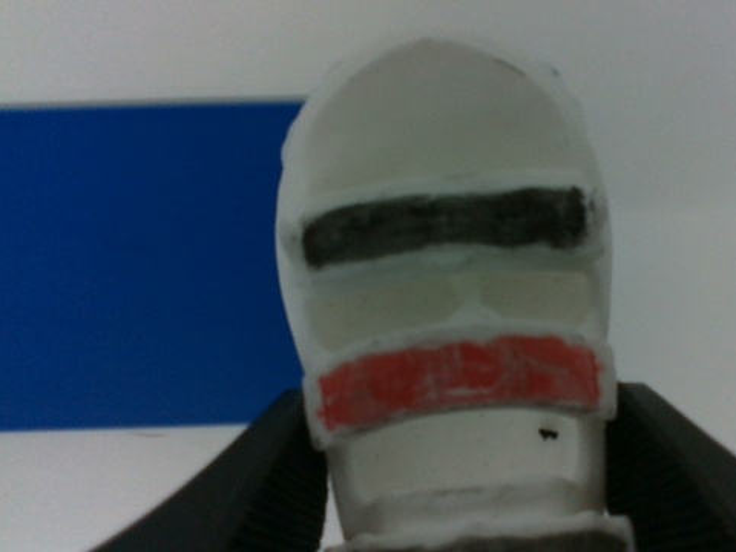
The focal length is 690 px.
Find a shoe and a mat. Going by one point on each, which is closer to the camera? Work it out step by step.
Shoe: at (448, 292), depth ~ 9.7 cm
Mat: at (111, 262), depth ~ 19.5 cm
Comparison: 9.7 < 19.5
Closer: shoe
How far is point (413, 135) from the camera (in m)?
0.100
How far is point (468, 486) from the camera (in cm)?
9.2
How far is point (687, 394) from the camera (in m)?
0.213
